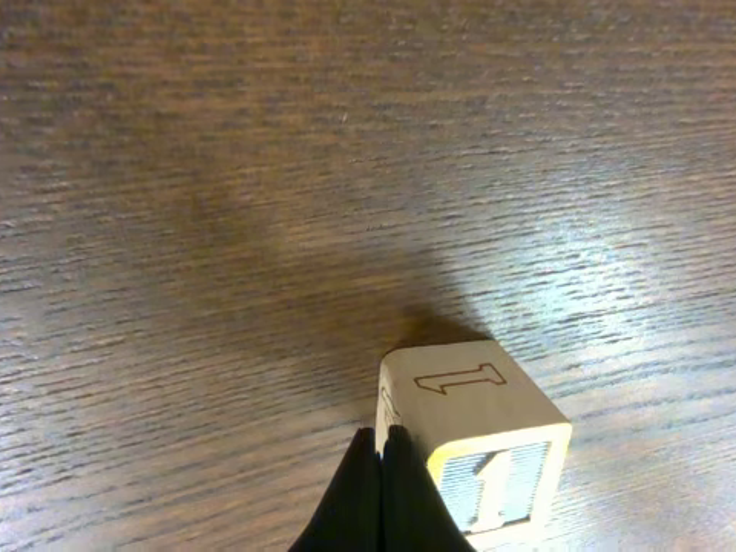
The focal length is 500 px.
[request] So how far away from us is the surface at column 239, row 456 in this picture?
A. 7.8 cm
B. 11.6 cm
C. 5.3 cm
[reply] B.
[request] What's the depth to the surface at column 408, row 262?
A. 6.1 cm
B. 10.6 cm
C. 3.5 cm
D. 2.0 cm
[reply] B.
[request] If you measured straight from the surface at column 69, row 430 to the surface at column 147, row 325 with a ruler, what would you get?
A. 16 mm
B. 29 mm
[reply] B.
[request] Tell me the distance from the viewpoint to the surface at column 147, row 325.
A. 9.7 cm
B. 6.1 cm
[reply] A.
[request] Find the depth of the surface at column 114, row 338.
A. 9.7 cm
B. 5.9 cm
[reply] A.
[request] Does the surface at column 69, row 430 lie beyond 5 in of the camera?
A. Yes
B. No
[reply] B.
